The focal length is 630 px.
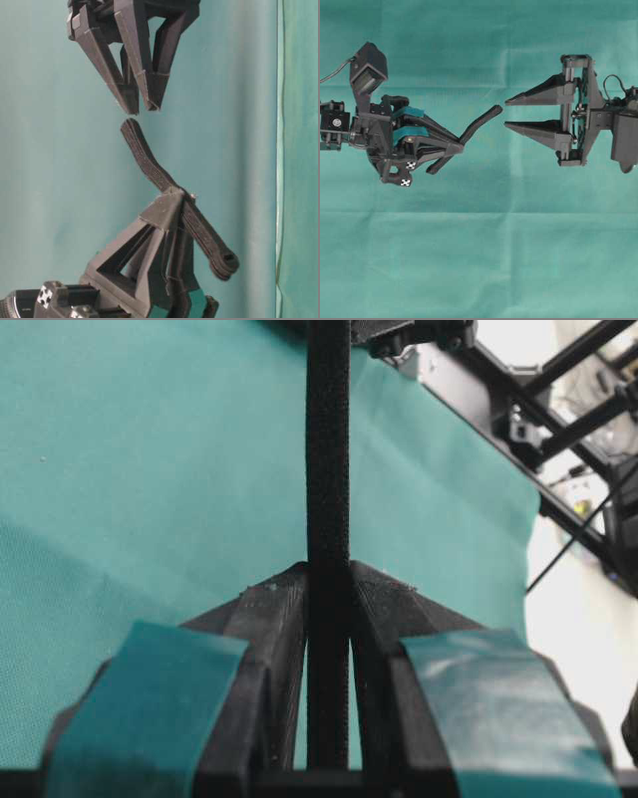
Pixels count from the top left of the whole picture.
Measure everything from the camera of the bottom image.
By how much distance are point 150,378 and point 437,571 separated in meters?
0.26

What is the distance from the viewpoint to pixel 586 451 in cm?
89.0

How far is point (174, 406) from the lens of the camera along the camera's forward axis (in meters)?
0.42

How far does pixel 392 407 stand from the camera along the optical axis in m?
0.59

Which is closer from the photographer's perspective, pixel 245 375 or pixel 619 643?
pixel 245 375

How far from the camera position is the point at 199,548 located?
375 mm

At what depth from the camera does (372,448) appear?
0.54 m

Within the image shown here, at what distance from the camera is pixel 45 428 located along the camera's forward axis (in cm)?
34.9

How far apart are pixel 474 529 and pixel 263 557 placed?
9.93 inches

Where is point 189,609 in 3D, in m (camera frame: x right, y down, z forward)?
(-0.066, 0.031, 0.349)

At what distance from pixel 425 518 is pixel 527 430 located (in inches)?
12.69

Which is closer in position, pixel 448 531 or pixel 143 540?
pixel 143 540

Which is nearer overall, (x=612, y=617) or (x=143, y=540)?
(x=143, y=540)

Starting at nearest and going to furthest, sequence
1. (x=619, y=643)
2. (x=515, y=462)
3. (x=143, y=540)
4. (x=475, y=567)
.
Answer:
(x=143, y=540) < (x=475, y=567) < (x=515, y=462) < (x=619, y=643)

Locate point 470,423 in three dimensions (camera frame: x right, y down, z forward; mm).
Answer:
(186, -150, 725)

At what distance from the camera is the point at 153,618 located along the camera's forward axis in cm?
33.4

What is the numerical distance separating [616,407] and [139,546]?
1.939ft

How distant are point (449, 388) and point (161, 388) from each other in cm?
40.9

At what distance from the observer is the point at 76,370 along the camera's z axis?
38.3cm

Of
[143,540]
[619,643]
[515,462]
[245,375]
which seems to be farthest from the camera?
[619,643]

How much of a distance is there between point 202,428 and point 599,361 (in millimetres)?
4865

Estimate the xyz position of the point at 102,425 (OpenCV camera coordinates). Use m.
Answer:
(-0.122, -0.077, 0.375)

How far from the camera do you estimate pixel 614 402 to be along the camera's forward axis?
0.71 metres
